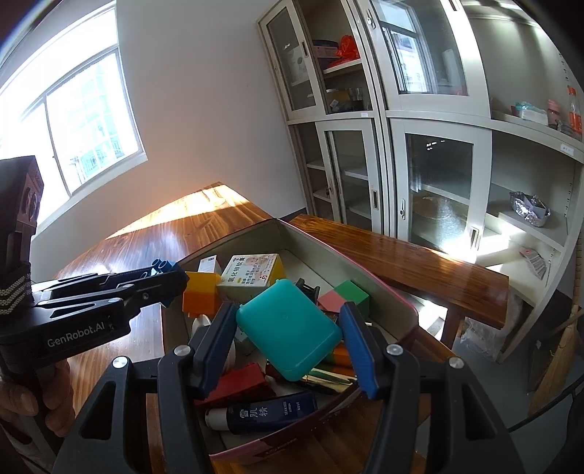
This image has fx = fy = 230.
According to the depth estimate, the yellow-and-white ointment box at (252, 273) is 19 cm from the camera.
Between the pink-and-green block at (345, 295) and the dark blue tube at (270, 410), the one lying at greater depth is the pink-and-green block.
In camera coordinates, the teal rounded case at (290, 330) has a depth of 11 cm.
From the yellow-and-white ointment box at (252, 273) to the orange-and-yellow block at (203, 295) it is 5 cm.
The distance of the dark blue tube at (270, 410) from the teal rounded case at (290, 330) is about 8 cm.
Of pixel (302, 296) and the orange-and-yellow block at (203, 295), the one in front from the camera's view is pixel (302, 296).
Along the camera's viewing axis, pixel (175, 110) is 107 cm out.
